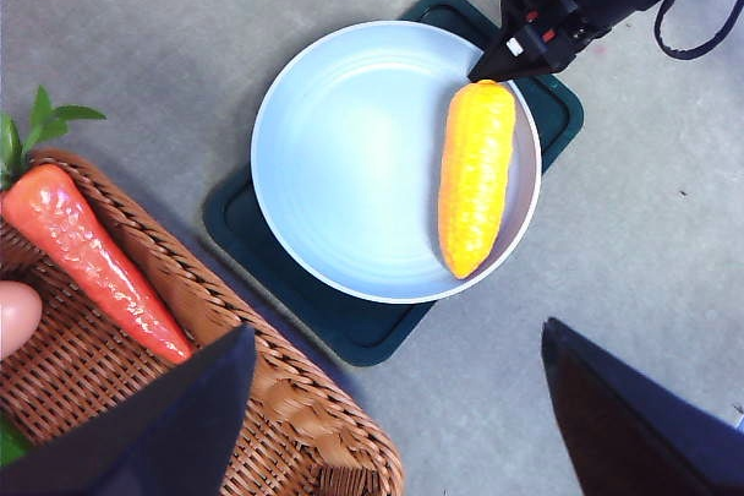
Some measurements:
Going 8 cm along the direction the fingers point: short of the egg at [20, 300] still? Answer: Yes.
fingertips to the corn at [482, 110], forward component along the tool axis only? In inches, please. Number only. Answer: 11.0
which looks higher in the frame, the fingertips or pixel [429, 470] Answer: The fingertips.
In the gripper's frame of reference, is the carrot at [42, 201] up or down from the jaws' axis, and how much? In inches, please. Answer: down 1.3
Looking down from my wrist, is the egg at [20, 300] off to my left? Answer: Yes.
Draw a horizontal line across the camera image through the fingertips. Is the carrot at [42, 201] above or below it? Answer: Above.
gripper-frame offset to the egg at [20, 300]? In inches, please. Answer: left 8.6, down 3.7 and forward 6.9
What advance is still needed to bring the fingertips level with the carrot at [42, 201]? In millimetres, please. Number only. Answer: 173
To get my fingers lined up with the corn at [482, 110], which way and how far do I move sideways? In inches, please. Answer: right 2.2
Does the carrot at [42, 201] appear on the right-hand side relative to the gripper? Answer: No.
